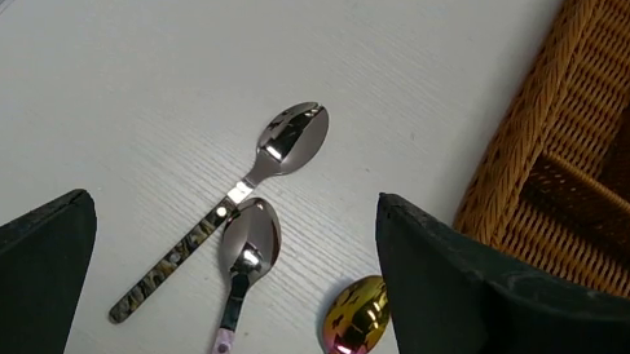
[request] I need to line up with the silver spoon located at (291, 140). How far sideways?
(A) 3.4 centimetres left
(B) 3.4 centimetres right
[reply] (B)
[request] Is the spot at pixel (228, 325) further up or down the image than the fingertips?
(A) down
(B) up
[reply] (A)
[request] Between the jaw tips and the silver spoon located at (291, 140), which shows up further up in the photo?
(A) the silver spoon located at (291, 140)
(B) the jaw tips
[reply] (A)
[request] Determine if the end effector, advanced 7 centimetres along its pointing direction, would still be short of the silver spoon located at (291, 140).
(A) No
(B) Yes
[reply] (B)
